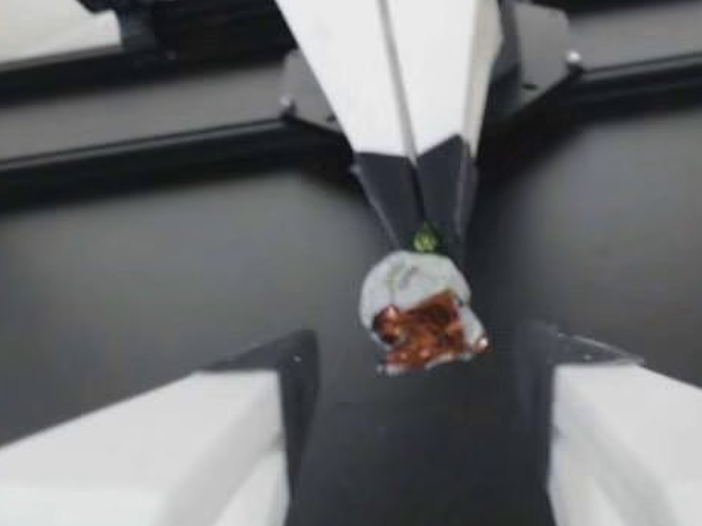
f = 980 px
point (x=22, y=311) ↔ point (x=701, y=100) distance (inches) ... 16.8
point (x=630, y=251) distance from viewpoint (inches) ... 19.6
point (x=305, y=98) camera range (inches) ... 25.8
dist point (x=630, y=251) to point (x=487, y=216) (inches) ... 3.5
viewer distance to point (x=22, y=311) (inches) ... 22.4
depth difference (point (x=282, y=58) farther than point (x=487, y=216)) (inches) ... 8.8
